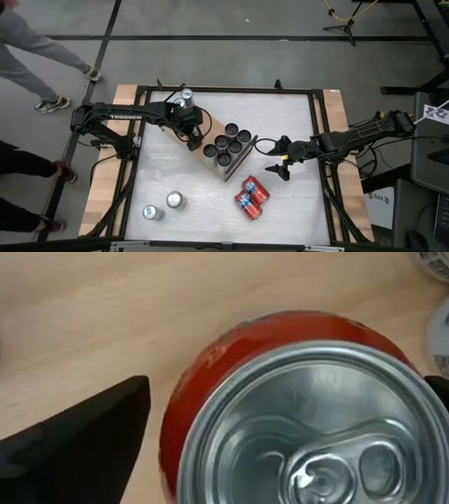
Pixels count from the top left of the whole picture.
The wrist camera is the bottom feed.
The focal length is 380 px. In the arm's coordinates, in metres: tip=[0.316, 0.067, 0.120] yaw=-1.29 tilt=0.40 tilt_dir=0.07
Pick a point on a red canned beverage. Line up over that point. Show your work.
Red canned beverage: pixel (302, 427)
Spot straight below the gripper: (281, 391)
Offset right in the image ~ -0.002 m
Offset up in the image ~ -0.001 m
Image right, in the arm's axes = (cos(yaw), sin(yaw)) = (cos(-1.29), sin(-1.29)) = (0.277, -0.961)
Image up, in the arm's axes = (-sin(yaw), cos(yaw)) = (0.961, 0.277)
Move = offset right * image right + offset up * image up = -0.002 * (0.277, -0.961) + (-0.001) * (0.961, 0.277) = (-0.002, 0.002) m
Target = tip + move = (0.316, 0.067) + (-0.002, 0.002) = (0.314, 0.069) m
Distance to move = sqrt((-0.002)**2 + 0.002**2) = 0.003 m
Lined up before moving (within 0.02 m)? 0.003 < 0.02, so yes
